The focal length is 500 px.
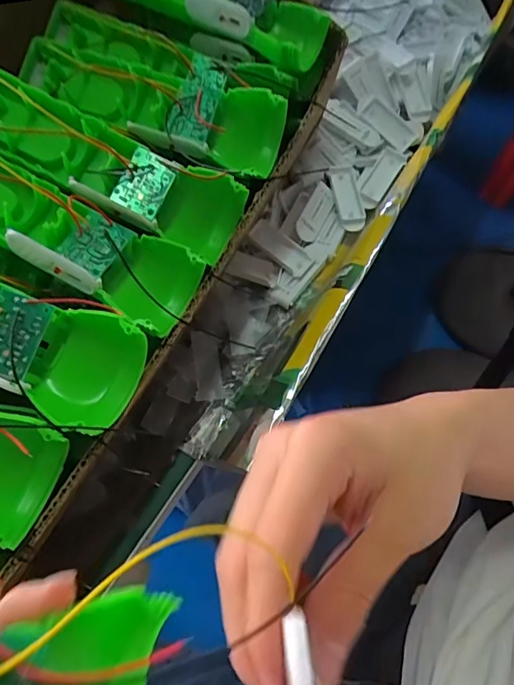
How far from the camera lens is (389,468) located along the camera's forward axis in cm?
18.5

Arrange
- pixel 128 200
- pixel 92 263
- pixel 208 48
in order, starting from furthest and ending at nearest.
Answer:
pixel 208 48 > pixel 128 200 > pixel 92 263

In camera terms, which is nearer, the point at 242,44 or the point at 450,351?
the point at 242,44

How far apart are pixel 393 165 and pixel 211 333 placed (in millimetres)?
211

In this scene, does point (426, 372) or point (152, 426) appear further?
point (426, 372)

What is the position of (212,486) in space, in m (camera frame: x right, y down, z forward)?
(-0.027, 0.089, 0.309)

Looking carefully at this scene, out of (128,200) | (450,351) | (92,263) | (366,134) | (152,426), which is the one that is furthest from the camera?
(450,351)

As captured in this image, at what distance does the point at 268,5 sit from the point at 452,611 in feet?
1.346

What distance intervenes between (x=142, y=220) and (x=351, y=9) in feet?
1.149

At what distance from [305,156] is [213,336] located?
175 millimetres

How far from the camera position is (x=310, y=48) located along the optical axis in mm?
356

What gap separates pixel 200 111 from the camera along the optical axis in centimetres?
29.6

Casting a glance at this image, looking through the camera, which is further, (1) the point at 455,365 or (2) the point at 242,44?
(1) the point at 455,365

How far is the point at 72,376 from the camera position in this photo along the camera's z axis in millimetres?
228

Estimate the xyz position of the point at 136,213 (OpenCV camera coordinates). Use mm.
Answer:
(-63, -68, 264)

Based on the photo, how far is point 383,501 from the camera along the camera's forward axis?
0.599 feet

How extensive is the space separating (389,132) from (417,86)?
50 millimetres

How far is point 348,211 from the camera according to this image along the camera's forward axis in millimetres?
392

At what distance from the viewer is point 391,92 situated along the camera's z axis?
42.5 cm

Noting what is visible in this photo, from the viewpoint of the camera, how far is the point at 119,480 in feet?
0.980

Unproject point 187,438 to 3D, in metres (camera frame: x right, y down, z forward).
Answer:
(-0.044, 0.060, 0.317)

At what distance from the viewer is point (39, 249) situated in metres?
0.235

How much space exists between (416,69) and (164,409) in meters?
0.358
